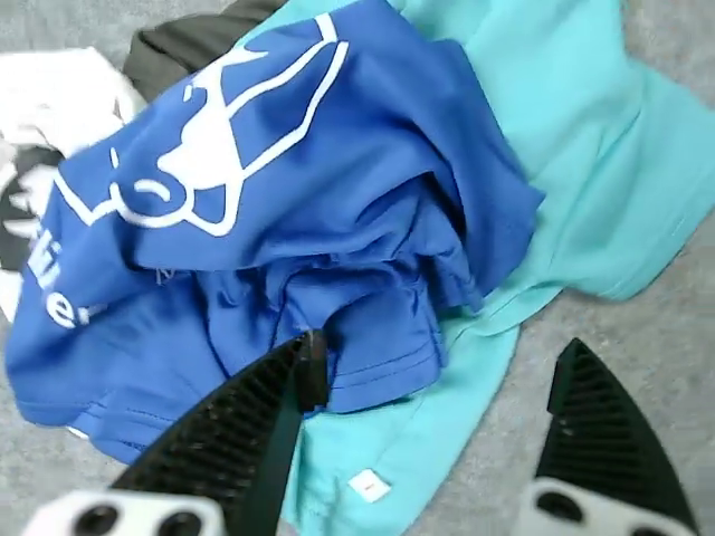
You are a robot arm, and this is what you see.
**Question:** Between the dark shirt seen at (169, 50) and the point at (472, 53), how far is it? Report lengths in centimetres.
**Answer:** 16.3 cm

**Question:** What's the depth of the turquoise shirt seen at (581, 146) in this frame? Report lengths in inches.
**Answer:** 10.3 in

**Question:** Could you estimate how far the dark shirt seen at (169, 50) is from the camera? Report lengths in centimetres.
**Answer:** 27.9 cm

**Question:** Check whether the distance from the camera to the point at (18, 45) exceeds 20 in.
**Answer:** no

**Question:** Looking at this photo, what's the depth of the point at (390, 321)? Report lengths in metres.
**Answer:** 0.240 m

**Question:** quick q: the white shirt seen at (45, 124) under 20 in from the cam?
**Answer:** yes

